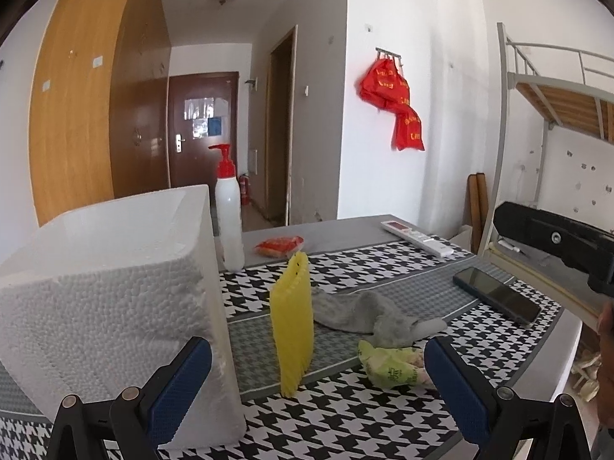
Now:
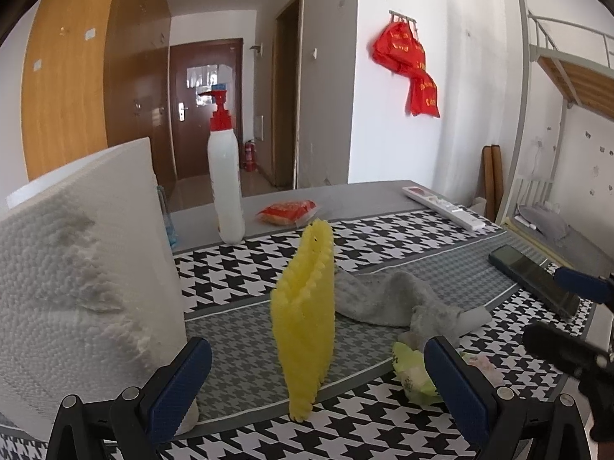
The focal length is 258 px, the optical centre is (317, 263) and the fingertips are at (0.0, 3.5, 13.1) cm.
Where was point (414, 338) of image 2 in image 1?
[376, 339]
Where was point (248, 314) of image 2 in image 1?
[249, 324]
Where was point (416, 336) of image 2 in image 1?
[377, 337]
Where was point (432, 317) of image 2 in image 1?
[390, 323]
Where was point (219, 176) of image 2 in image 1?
[225, 216]
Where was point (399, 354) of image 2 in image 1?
[363, 349]
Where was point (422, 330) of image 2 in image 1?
[382, 332]
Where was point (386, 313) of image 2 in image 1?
[356, 323]
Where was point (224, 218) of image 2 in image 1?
[228, 250]
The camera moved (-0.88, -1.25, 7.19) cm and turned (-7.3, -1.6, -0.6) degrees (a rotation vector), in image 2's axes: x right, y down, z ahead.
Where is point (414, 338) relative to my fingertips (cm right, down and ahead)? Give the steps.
Same point in image 1: (376, 339)
Lens distortion: too large to triangulate
Depth by eye ≈ 18.2 cm
Right of the camera ≈ 7.4 cm
Down from the camera ≈ 5.8 cm
From the fingertips = (right, down, depth) - fingertips = (7.4, 5.8, 18.2) - (0.0, 3.5, 13.1) = (7.4, 2.3, 5.1) cm
Would the fingertips close on that exact spot? no
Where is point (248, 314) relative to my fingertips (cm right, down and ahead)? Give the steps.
Same point in image 1: (249, 324)
Lens distortion: too large to triangulate
Depth by eye ≈ 22.8 cm
Right of the camera ≈ -6.4 cm
Down from the camera ≈ 4.7 cm
From the fingertips = (right, down, depth) - fingertips = (-6.4, 4.7, 22.8) - (0.0, 3.5, 13.1) = (-6.4, 1.2, 9.7) cm
Would the fingertips close on that exact spot? no
